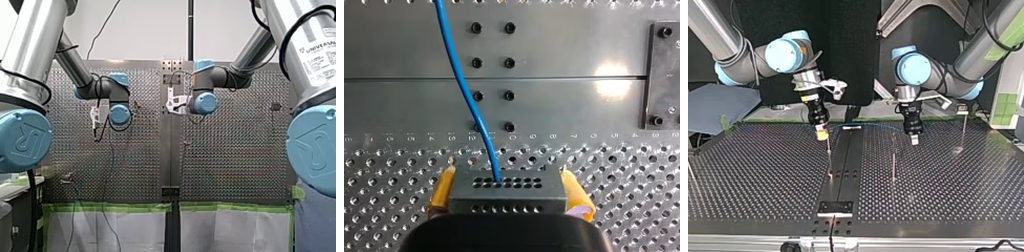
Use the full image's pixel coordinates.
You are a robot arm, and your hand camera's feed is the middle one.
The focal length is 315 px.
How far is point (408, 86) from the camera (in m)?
0.298
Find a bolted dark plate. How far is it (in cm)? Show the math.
Pixel: (674, 76)
Edge pixels: (669, 129), (679, 22)
Size in pixels = sqrt((679 - 669)^2 + (129 - 22)^2) = 107 px
Real size: about 9.9 cm
Distance from the camera = focal length * real size / size in pixels = 315 * 9.9 / 107 = 29.1 cm
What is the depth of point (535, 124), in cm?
30.8
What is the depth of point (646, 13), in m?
0.287
